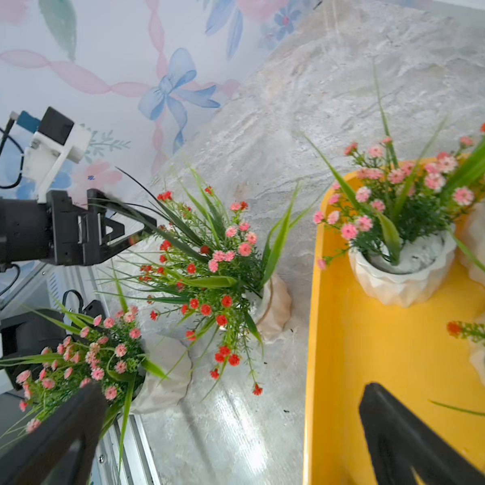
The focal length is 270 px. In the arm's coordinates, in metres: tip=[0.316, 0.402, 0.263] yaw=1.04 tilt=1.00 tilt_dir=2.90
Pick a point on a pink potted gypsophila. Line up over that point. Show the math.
Pink potted gypsophila: at (415, 192)
Where the gripper would land: (328, 394)
Offset right in the picture: about 0.096 m
Offset up in the picture: about 0.123 m
Picture right, in the arm's axes = (cos(yaw), sin(yaw)) = (cos(1.04), sin(1.04)) = (0.506, 0.862)
Picture up, in the arm's axes = (-sin(yaw), cos(yaw)) = (-0.862, 0.506)
Move = offset right * picture right + offset up * picture up = 0.096 * (0.506, 0.862) + 0.123 * (-0.862, 0.506) = (-0.057, 0.145) m
Goal = tip + move = (0.316, 0.402) + (-0.057, 0.145) = (0.259, 0.547) m
Distance to move = sqrt((-0.057)^2 + 0.145^2) = 0.156 m
Lined up before moving (within 0.02 m)? 0.156 >= 0.02, so no
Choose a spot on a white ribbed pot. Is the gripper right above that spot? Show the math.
White ribbed pot: at (402, 290)
Where the gripper would land: (328, 394)
Offset right in the picture: about 0.084 m
Offset up in the picture: about 0.083 m
Picture right, in the arm's axes = (cos(yaw), sin(yaw)) = (cos(1.04), sin(1.04)) = (0.506, 0.862)
Picture up, in the arm's axes = (-sin(yaw), cos(yaw)) = (-0.862, 0.506)
Move = offset right * picture right + offset up * picture up = 0.084 * (0.506, 0.862) + 0.083 * (-0.862, 0.506) = (-0.029, 0.114) m
Goal = tip + move = (0.316, 0.402) + (-0.029, 0.114) = (0.287, 0.516) m
Distance to move = sqrt((-0.029)^2 + 0.114^2) = 0.118 m
Lined up (within 0.02 m)? 0.118 >= 0.02, so no
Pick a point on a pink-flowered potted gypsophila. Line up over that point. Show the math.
Pink-flowered potted gypsophila: at (100, 354)
Where the gripper would land: (328, 394)
Offset right in the picture: about -0.213 m
Offset up in the picture: about 0.034 m
Picture right, in the arm's axes = (cos(yaw), sin(yaw)) = (cos(1.04), sin(1.04)) = (0.506, 0.862)
Picture up, in the arm's axes = (-sin(yaw), cos(yaw)) = (-0.862, 0.506)
Move = offset right * picture right + offset up * picture up = -0.213 * (0.506, 0.862) + 0.034 * (-0.862, 0.506) = (-0.137, -0.166) m
Goal = tip + move = (0.316, 0.402) + (-0.137, -0.166) = (0.179, 0.236) m
Distance to move = sqrt((-0.137)^2 + (-0.166)^2) = 0.215 m
Lined up before moving (within 0.02 m)? 0.215 >= 0.02, so no
